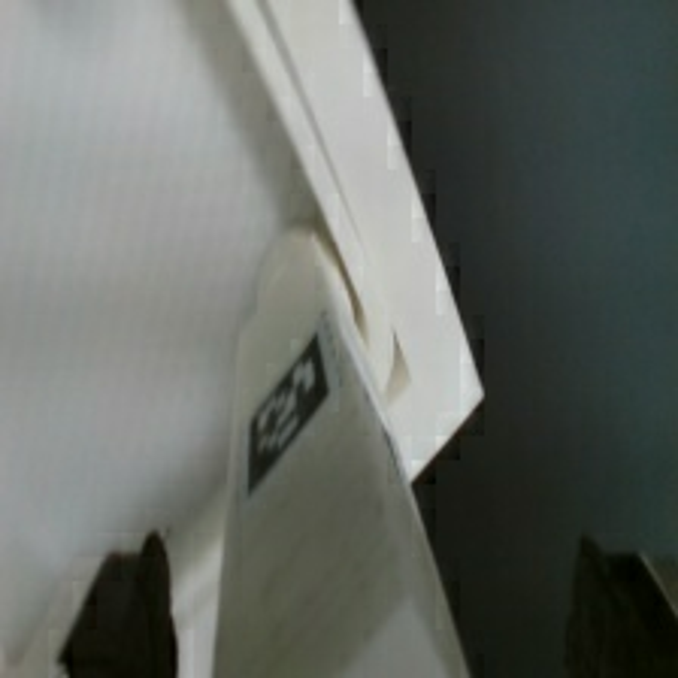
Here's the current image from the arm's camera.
In this image, the depth of the spot at pixel (394, 113) is roughly 177 millimeters.
Relative to the camera, the spot at pixel (119, 394) sits at a depth of 177 millimeters.
From where the picture was taken, the spot at pixel (258, 301) is about 172 millimeters away.
